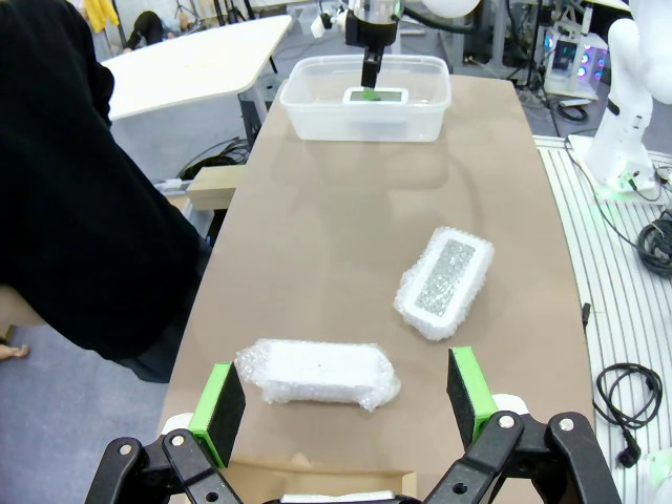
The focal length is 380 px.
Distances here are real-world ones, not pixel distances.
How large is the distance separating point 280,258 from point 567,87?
2550mm

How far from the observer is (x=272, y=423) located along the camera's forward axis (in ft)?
1.509

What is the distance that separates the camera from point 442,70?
0.704 meters

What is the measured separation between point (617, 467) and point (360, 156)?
74.7cm

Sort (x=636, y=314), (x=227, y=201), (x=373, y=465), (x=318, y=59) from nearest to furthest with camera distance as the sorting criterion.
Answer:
(x=373, y=465), (x=636, y=314), (x=318, y=59), (x=227, y=201)

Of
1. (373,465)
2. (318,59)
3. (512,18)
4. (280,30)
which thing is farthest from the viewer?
(512,18)

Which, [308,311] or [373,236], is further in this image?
[373,236]

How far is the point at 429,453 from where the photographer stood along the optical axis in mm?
416

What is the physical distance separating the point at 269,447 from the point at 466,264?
351 mm

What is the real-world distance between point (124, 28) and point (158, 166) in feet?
8.117

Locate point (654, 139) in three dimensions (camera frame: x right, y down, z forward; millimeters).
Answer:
(2099, -791, 1821)

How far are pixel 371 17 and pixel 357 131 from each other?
231 mm

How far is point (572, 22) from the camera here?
1.847m

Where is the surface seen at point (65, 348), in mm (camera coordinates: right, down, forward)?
(-1409, 464, 1574)

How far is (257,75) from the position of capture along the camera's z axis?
3.274 feet

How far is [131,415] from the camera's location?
1.373 m

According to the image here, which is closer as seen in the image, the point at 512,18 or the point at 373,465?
the point at 373,465

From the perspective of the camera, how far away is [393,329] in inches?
20.37

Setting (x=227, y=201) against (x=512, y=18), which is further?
(x=512, y=18)

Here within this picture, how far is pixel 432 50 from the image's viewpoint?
8.660 ft

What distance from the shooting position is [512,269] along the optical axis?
54.6 cm

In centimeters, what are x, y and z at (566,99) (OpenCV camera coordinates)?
(156.3, -109.2, 214.1)

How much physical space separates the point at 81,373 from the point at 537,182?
6.436 feet
